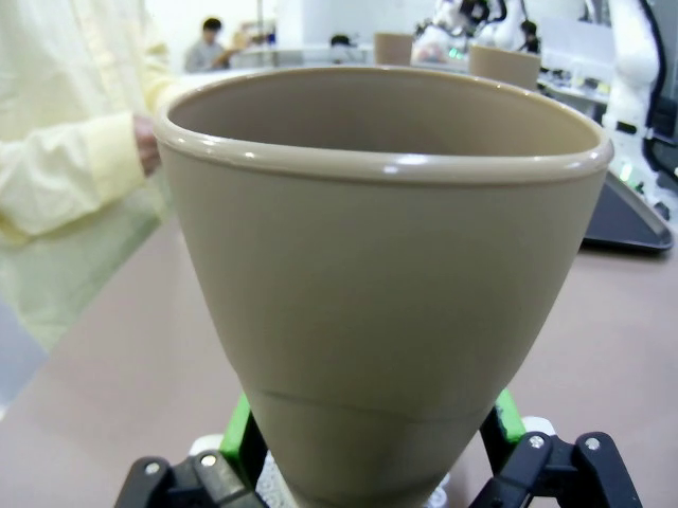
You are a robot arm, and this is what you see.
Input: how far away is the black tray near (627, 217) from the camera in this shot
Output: 365 mm.
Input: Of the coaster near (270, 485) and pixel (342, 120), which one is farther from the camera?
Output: The coaster near (270, 485) lies farther out.
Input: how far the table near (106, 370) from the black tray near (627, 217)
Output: Just about 526 mm.
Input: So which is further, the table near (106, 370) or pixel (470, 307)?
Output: The table near (106, 370), by depth.
